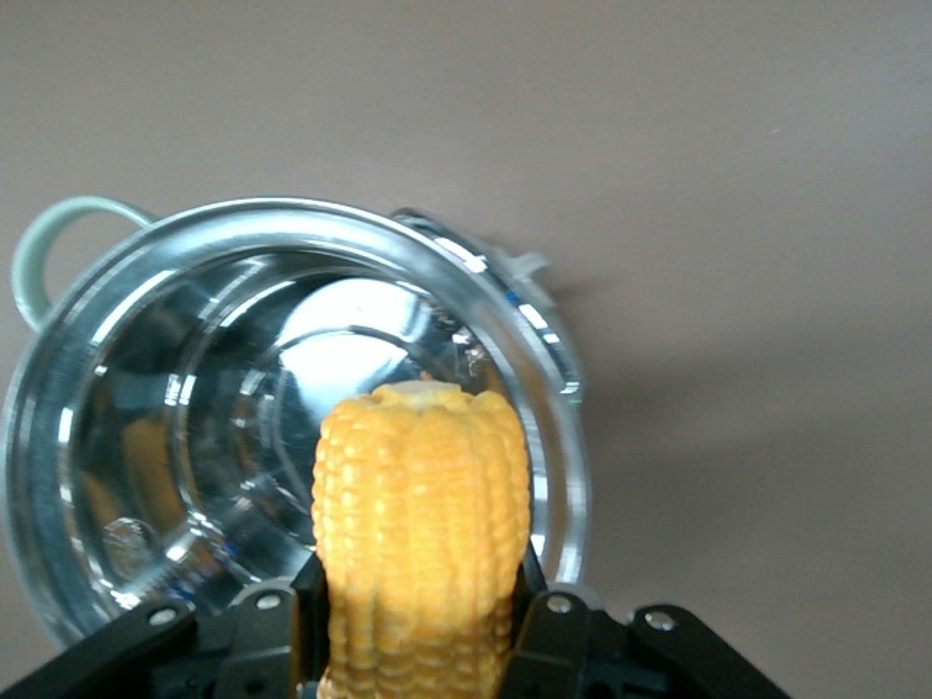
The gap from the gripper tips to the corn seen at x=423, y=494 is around 57 millimetres.
